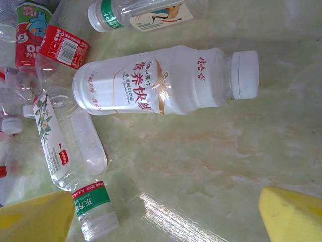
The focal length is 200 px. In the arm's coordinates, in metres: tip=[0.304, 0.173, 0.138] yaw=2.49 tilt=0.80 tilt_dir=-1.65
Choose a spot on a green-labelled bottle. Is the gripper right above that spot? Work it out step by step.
Green-labelled bottle: pixel (66, 167)
Going straight down, the gripper lands at: (225, 178)
Offset right in the picture: about -0.169 m
Offset up in the picture: about 0.013 m
Picture right, in the arm's axes = (cos(yaw), sin(yaw)) = (cos(2.49), sin(2.49)) = (-0.795, 0.606)
Picture up, in the arm's axes = (-sin(yaw), cos(yaw)) = (-0.606, -0.795)
Move = offset right * picture right + offset up * picture up = -0.169 * (-0.795, 0.606) + 0.013 * (-0.606, -0.795) = (0.126, -0.113) m
Target = tip + move = (0.304, 0.173) + (0.126, -0.113) = (0.430, 0.060) m
Length of the move = sqrt(0.126^2 + (-0.113)^2) = 0.169 m
Lined up (within 0.02 m)? 0.169 >= 0.02, so no
